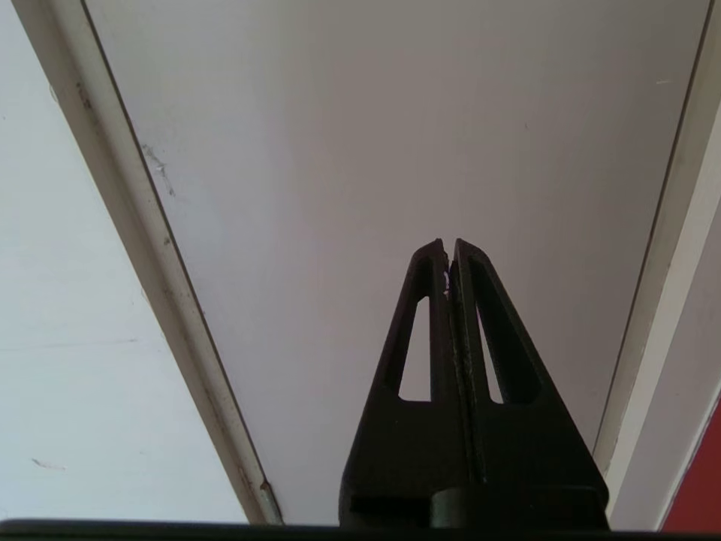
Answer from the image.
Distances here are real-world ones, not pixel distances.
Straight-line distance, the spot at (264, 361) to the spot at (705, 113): 57.6 cm.
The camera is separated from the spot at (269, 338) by 63.5 cm.
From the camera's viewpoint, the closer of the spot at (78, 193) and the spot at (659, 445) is the spot at (78, 193).
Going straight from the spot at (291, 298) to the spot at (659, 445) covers 57.2 cm.
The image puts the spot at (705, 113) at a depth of 45.0 cm.
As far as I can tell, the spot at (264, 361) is 65.7 cm from the camera.
